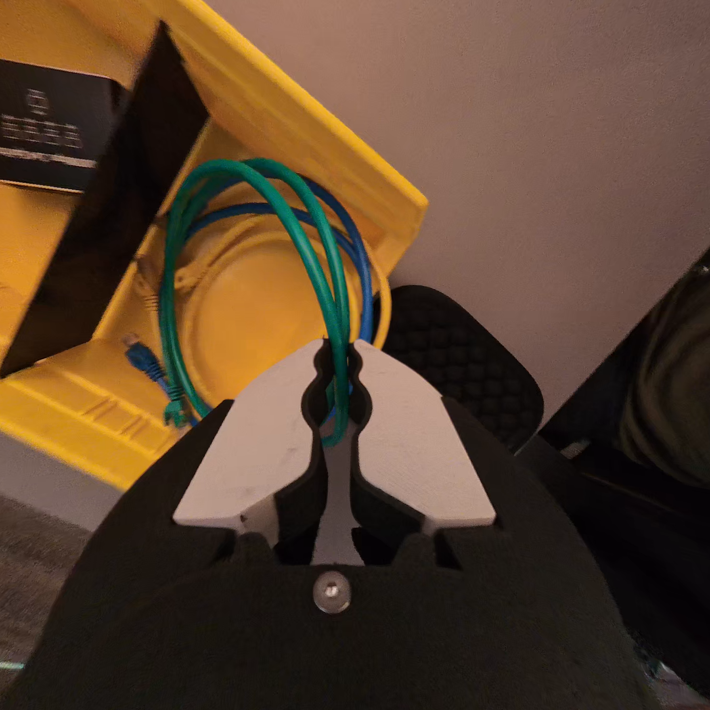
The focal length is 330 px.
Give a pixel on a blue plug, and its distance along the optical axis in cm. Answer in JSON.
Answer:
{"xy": [141, 355], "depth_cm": 22.3}

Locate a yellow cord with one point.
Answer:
(385,301)

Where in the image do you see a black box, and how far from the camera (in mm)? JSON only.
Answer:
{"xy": [34, 120], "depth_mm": 184}

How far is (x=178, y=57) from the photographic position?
0.160 m

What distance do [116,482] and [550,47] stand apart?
383 millimetres

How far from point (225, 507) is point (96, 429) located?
0.177m

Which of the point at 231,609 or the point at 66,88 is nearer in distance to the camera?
the point at 231,609

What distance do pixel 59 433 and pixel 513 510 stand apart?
0.222 m

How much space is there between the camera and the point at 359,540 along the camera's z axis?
0.316 m

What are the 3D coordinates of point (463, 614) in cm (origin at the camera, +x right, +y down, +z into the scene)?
(1.6, 3.8, 4.7)

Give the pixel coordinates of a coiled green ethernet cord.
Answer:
(290,213)

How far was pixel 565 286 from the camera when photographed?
27.3 cm

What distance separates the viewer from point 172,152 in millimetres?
200

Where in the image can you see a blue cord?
(357, 255)

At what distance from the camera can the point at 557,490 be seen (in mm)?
460

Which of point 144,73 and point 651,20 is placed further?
point 651,20

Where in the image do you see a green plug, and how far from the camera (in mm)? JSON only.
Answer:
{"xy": [175, 412], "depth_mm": 218}

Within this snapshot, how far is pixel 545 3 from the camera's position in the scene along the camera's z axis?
222 millimetres

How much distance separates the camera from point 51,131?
18.7cm

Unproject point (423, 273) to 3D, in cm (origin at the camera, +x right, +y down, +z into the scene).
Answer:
(5.3, -6.2, 26.0)

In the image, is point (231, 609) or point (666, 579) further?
point (666, 579)

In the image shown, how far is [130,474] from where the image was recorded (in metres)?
0.179
